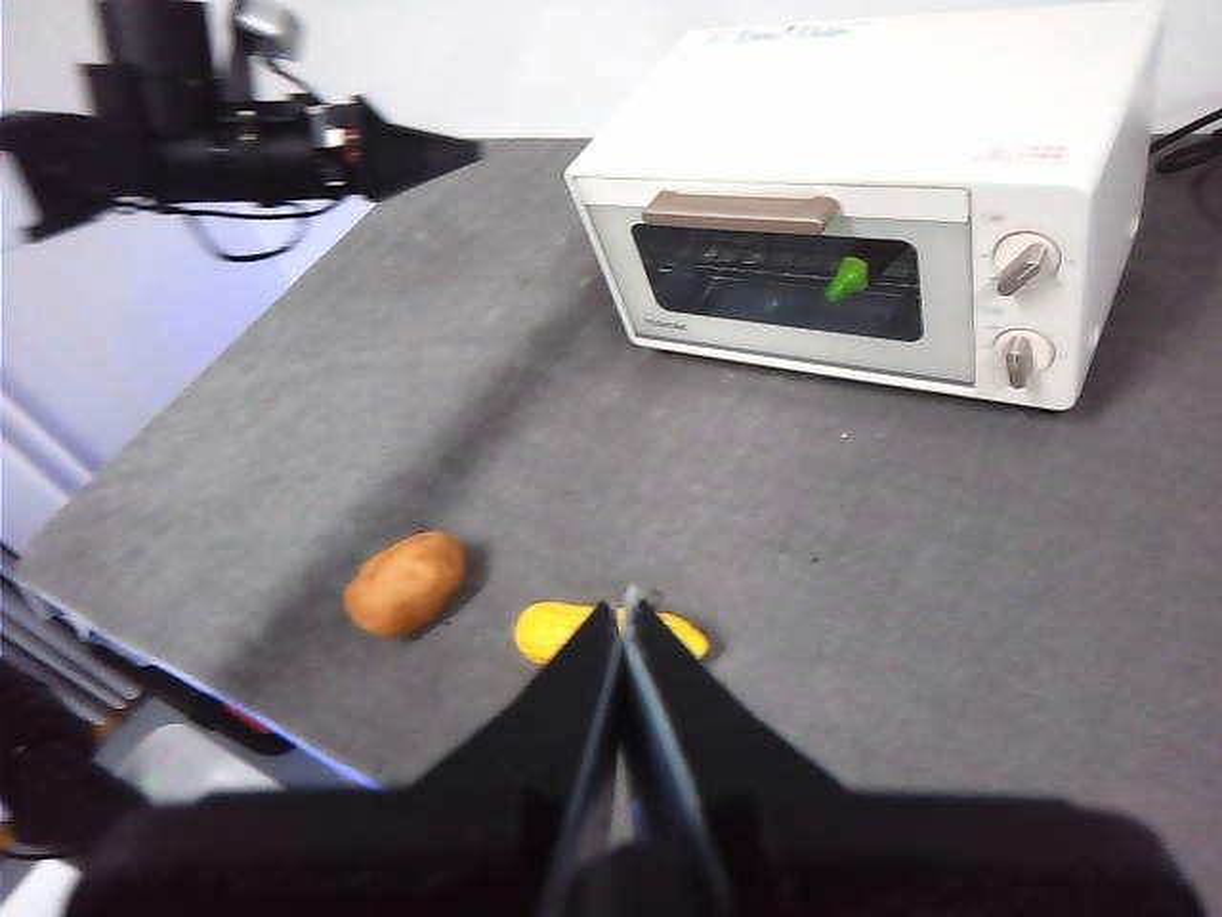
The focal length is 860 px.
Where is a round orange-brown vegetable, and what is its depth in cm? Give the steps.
Location: (401, 591)
Endpoints: (352, 617), (465, 552)
Apparent size = sqrt((465 - 352)**2 + (617 - 552)**2) = 130 px
Real size ~ 9.3 cm
Depth = focal length * real size / apparent size = 860 * 9.3 / 130 = 61.5 cm
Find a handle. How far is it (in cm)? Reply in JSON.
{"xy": [694, 211], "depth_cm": 58.0}
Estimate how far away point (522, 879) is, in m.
0.057
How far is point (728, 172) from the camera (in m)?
0.574
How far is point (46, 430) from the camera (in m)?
1.462
